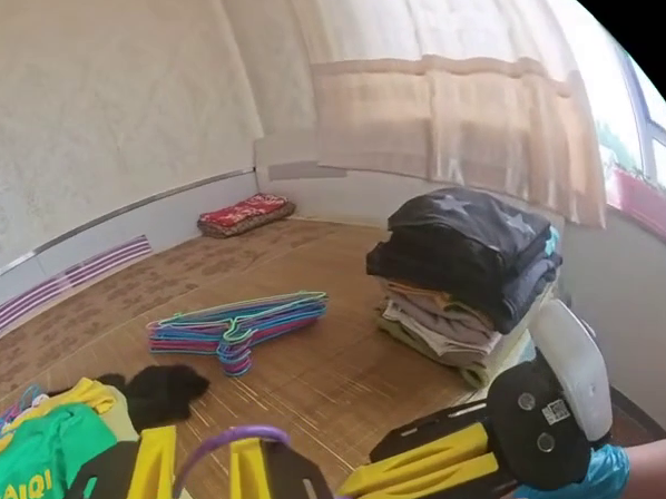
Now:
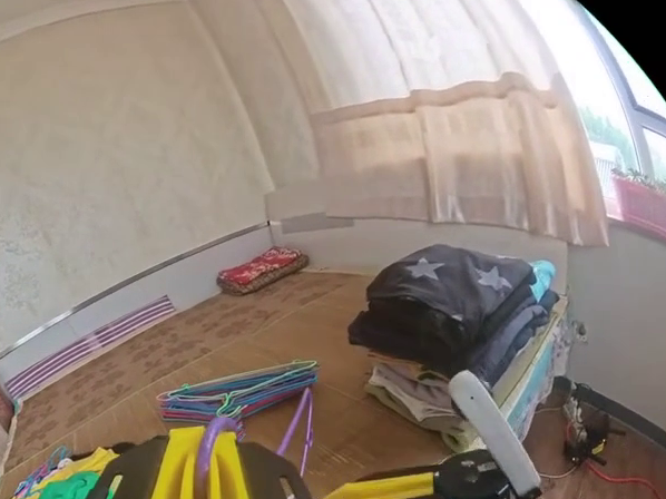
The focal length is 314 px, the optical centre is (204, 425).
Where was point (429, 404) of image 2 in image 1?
[450, 339]
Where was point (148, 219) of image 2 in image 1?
[129, 155]
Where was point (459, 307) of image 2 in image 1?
[493, 240]
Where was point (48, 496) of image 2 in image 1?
[23, 434]
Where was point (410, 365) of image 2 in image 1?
[436, 296]
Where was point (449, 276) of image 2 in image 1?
[477, 214]
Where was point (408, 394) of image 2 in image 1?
[427, 328]
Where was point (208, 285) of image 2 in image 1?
[188, 227]
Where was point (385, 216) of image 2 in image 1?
[382, 170]
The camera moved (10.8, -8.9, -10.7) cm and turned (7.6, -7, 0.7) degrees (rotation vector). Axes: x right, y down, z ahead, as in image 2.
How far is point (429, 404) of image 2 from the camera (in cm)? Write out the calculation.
In image 1: (450, 339)
Lens distortion: too large to triangulate
Depth by eye ≈ 66.9 cm
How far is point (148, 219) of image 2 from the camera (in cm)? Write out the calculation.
In image 1: (129, 155)
Lens distortion: too large to triangulate
Depth by eye ≈ 220.9 cm
